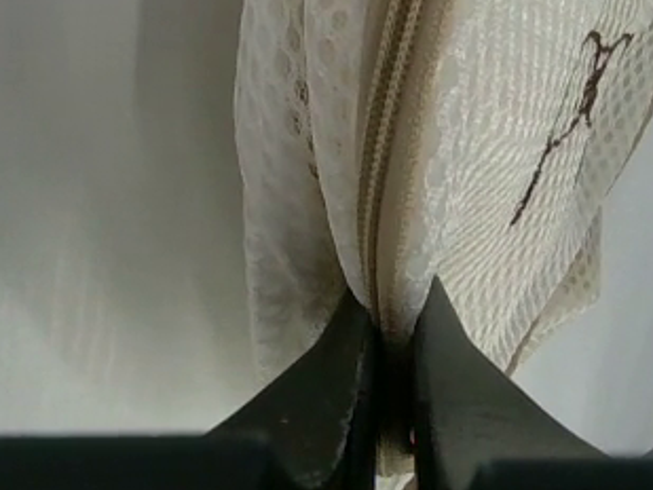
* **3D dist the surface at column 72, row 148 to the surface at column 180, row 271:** 4.0 cm.
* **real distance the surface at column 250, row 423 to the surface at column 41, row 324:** 8.9 cm.
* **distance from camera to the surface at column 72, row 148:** 15.7 cm.
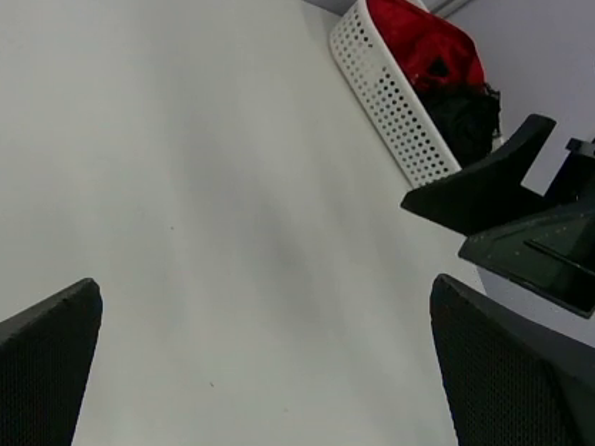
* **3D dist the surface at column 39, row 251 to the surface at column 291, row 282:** 25.9 cm.
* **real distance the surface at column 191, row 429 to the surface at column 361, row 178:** 42.1 cm.
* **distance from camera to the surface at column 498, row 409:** 10.6 cm.
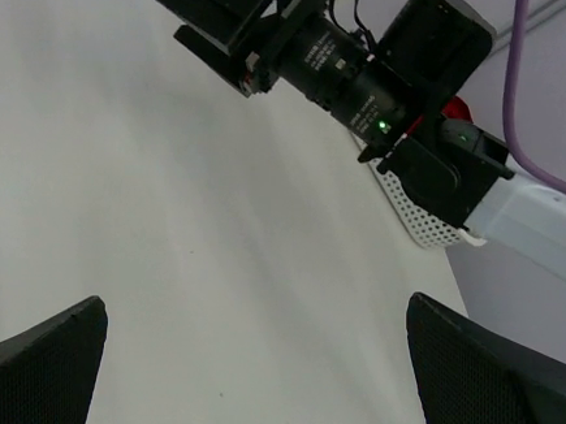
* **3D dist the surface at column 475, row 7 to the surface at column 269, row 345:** 69.1 cm.
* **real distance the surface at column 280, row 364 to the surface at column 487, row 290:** 54.6 cm.
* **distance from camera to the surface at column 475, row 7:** 88.6 cm.
